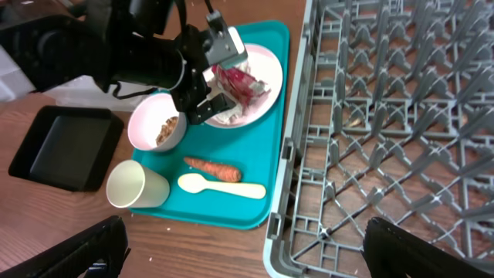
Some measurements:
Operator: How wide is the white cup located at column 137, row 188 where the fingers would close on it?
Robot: Approx. 7.1 cm
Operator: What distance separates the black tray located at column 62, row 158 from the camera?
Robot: Approx. 60.4 cm
